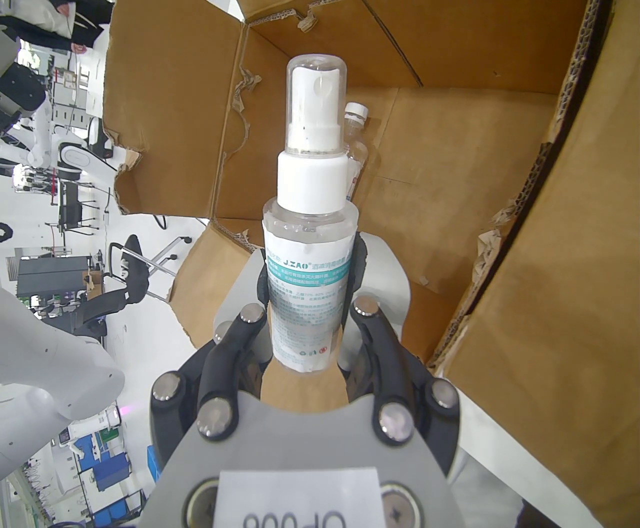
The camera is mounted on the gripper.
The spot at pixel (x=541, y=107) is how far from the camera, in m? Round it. 0.20 metres
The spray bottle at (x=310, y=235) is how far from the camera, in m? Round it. 0.08 metres
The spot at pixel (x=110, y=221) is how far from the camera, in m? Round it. 3.77 metres
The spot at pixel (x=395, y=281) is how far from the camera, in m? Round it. 0.09 metres
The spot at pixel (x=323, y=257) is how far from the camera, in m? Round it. 0.09 metres
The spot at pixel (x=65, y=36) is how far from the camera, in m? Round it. 3.82 metres
